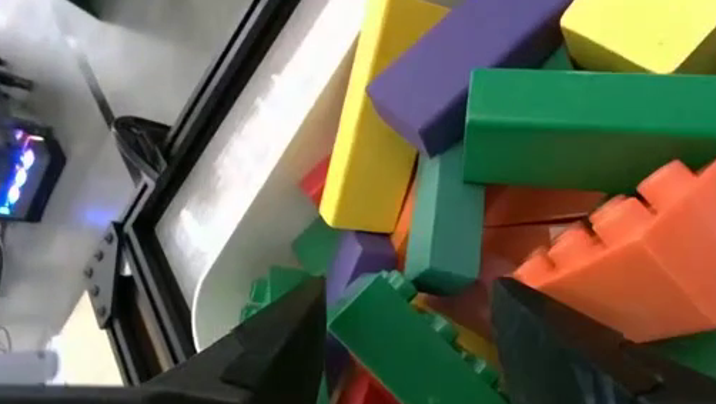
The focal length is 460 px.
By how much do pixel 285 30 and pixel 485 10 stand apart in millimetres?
201

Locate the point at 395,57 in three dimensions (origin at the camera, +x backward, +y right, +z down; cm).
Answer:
(-14.4, 1.2, -4.4)

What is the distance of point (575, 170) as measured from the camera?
0.368 ft

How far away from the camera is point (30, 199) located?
100.77 inches

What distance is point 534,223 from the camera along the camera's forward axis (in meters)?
0.157

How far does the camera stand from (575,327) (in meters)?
0.076

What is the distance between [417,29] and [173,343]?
0.852ft

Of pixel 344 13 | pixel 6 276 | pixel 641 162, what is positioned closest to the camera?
pixel 641 162

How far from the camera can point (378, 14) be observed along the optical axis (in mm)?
142

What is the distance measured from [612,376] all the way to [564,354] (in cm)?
1.0

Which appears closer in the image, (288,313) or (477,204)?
(288,313)

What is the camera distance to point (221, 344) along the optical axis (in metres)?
0.071

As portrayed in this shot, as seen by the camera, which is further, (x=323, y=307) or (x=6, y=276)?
(x=6, y=276)

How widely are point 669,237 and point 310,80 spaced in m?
0.232

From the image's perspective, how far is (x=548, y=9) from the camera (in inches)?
4.75

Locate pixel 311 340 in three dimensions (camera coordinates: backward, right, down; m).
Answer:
(-0.087, -0.009, 0.026)

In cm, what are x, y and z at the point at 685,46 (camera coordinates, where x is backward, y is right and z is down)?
(-10.2, 7.1, -3.4)

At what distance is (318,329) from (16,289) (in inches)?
132.78

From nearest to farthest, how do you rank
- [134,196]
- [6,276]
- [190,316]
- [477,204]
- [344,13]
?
[477,204]
[344,13]
[190,316]
[134,196]
[6,276]

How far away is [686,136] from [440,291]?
0.227 feet

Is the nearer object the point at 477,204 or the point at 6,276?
the point at 477,204

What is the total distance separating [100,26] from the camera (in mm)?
2479

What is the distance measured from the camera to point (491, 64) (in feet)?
0.398
